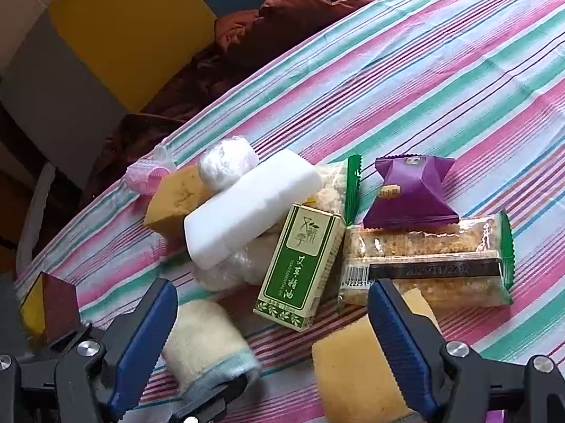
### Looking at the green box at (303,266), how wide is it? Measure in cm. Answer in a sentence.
The real width of the green box at (303,266) is roughly 3.5 cm.

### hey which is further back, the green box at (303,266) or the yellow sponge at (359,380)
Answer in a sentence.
For the green box at (303,266) versus the yellow sponge at (359,380), the deeper object is the green box.

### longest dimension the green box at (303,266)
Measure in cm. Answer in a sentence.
Tip to tip, the green box at (303,266) measures about 7.0 cm.

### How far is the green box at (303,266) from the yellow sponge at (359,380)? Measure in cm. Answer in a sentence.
A straight line from the green box at (303,266) to the yellow sponge at (359,380) would be 7.3 cm long.

